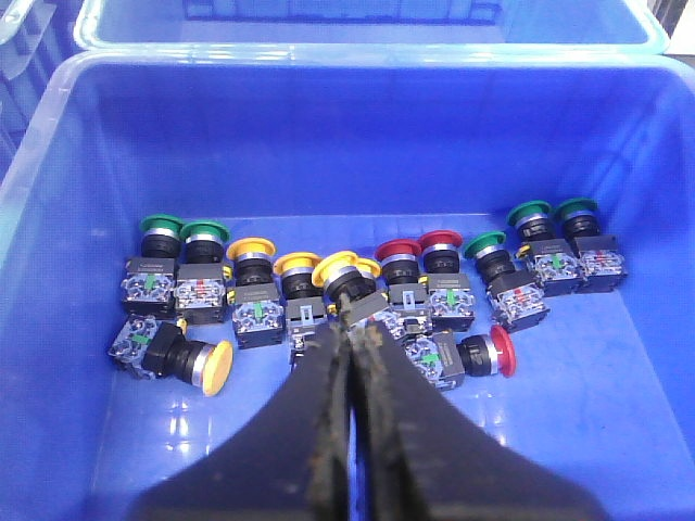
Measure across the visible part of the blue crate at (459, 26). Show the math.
Actual size ≈ 42.3 cm
Opposite edges: (76, 27), (659, 27)
Apparent size = 659 - 76 = 583 px
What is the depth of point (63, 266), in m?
0.30
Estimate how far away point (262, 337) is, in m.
0.38
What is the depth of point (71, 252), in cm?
31.5
